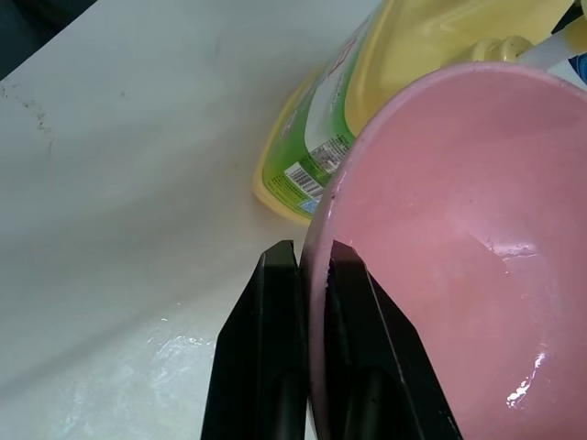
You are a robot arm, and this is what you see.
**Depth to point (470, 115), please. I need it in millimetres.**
about 106 mm

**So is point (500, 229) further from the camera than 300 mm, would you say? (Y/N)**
N

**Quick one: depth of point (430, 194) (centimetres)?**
about 13.1 cm

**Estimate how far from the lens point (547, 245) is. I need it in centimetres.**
about 14.1 cm

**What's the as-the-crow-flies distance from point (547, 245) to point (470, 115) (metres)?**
about 0.072 m

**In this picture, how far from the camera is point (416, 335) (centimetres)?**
about 6.4 cm

